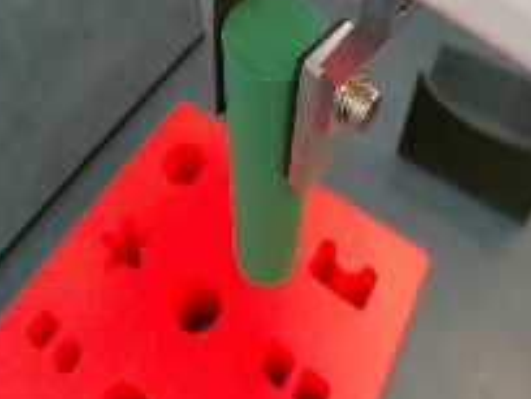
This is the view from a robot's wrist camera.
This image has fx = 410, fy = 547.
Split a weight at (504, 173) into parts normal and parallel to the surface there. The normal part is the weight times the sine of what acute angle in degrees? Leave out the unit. 0
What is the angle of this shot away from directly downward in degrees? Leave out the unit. 38
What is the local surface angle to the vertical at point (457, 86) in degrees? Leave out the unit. 39
